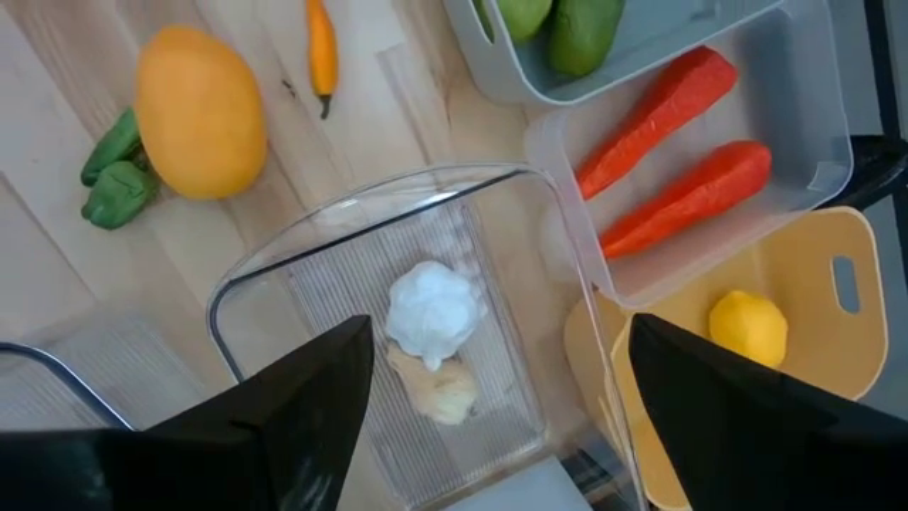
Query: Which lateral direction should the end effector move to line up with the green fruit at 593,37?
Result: right
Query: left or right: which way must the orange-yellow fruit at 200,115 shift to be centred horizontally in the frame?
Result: right
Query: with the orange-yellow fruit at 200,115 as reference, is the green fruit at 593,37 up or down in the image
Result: up
